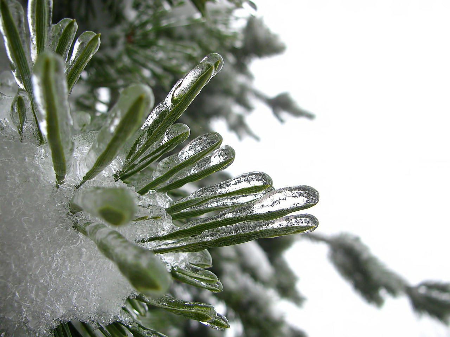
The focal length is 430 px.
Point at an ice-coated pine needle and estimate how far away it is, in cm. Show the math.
Location: (252, 210)
Edge pixels: (148, 239), (318, 193)
Span in the image = √((318 - 148)² + (239 - 193)²) = 176 px
Real span ≈ 3.2 cm
Depth = focal length · real span / span in the image = 430 · 3.2 / 176 = 7.8 cm
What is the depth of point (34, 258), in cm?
7.7
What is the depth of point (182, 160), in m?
0.083
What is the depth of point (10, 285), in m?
0.076
